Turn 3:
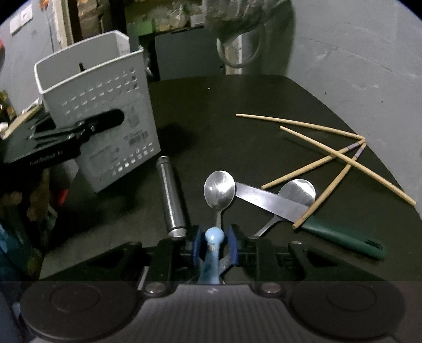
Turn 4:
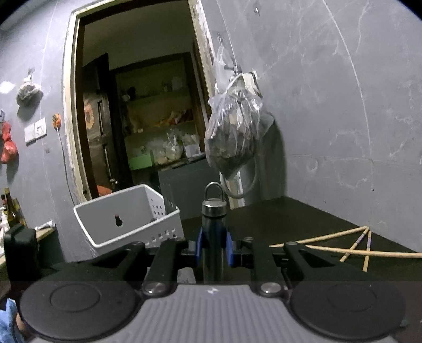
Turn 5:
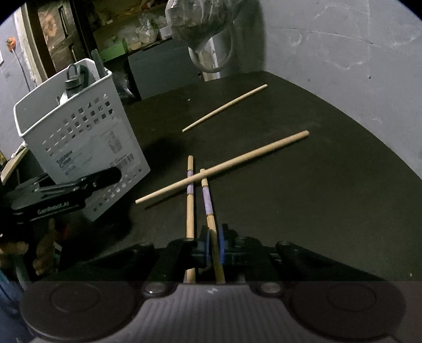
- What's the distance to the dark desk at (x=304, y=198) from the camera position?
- Looks like 18.3 cm.
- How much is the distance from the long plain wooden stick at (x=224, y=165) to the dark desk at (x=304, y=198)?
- That's roughly 9.5 cm.
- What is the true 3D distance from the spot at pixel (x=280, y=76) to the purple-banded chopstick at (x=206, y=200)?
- Looks like 45.5 cm.
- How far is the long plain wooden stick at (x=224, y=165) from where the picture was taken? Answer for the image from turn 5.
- Maybe 22.5 cm.
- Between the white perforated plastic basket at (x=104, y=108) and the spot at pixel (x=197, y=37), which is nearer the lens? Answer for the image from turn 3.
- Closer: the white perforated plastic basket at (x=104, y=108)
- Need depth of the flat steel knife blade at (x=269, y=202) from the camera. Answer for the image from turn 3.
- About 19.0 cm from the camera.
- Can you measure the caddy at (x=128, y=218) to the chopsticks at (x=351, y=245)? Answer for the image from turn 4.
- My estimate is 38.5 cm.
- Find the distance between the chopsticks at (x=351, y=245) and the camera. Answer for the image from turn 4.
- 27.4 cm from the camera.
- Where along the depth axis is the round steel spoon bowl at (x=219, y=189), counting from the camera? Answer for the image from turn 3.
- Maybe 20.1 cm.
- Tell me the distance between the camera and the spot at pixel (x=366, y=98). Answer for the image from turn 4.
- The depth is 25.8 cm.
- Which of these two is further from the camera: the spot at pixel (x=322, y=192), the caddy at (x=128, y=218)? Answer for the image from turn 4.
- The more distant is the spot at pixel (x=322, y=192).
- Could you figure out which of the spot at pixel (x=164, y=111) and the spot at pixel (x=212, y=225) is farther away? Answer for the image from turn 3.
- The spot at pixel (x=164, y=111) is the farther one.
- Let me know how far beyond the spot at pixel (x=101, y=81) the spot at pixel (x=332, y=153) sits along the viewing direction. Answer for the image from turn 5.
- Roughly 6.1 cm farther from the camera.
